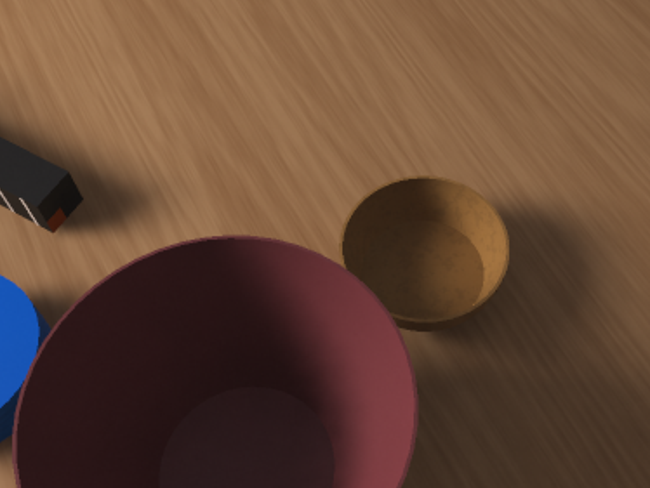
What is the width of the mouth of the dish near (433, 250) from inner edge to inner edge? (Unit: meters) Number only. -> 0.059
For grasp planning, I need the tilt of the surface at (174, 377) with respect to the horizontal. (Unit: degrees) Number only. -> 63
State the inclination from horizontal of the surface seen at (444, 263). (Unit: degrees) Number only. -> 0
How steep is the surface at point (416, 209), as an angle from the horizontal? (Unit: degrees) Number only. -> 63
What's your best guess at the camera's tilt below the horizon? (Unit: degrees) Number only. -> 59
